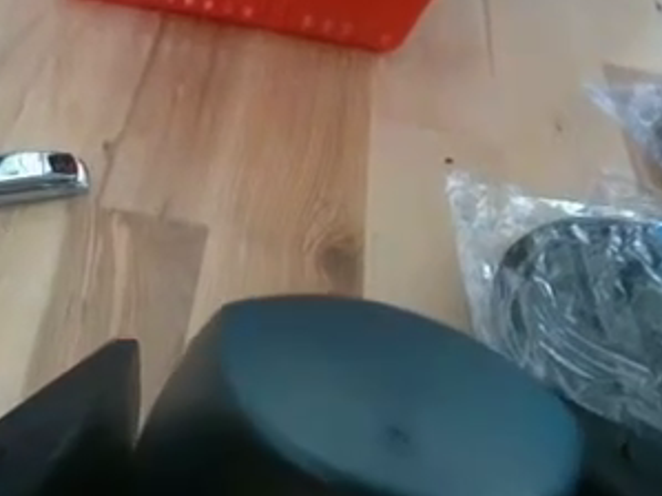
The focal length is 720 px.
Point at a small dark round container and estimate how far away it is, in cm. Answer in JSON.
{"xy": [361, 452], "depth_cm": 6.6}
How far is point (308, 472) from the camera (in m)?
0.064
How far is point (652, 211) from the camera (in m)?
0.221
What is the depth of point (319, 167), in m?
0.220
